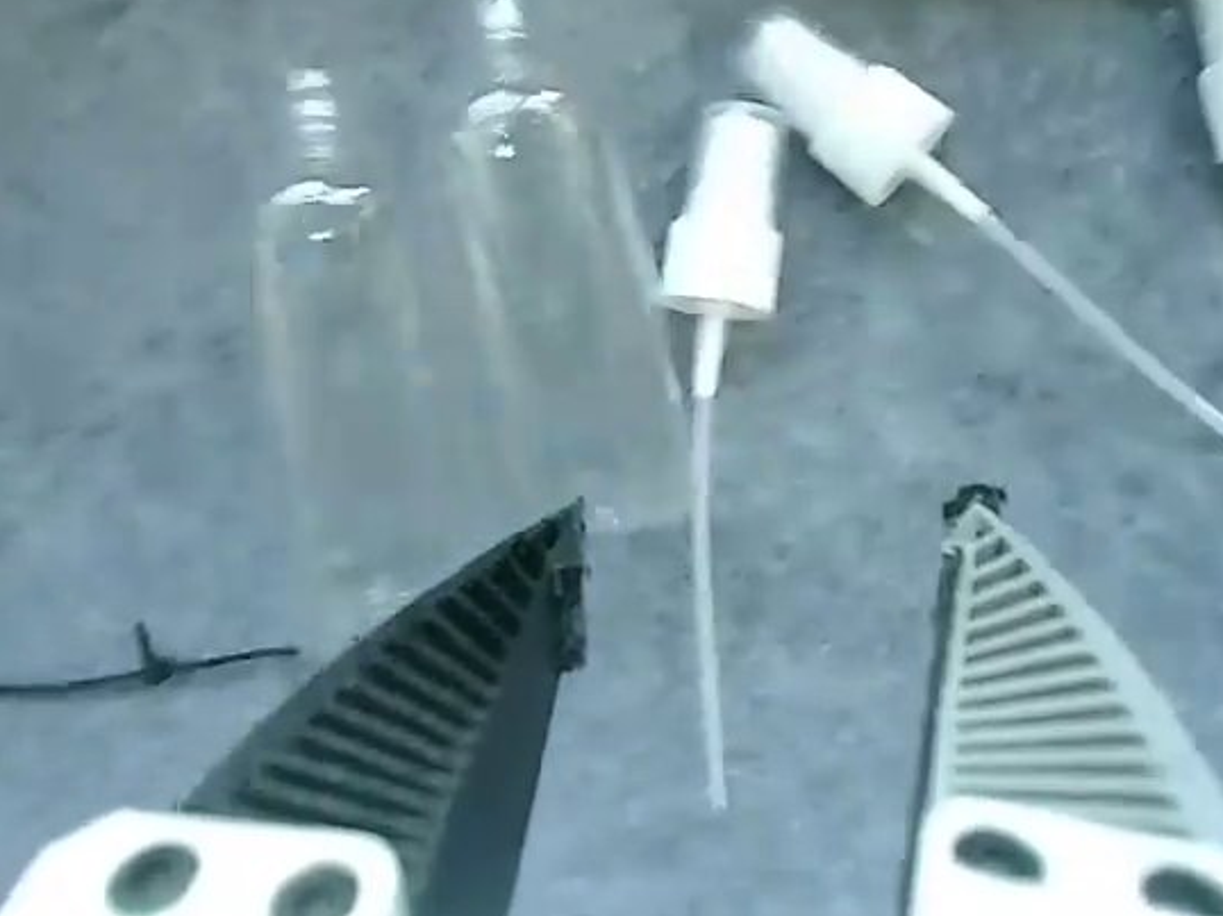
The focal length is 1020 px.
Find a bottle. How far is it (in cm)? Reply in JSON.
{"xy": [555, 248], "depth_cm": 22.3}
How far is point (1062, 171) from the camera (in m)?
0.205
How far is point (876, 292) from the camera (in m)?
0.210
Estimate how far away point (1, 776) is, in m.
0.239
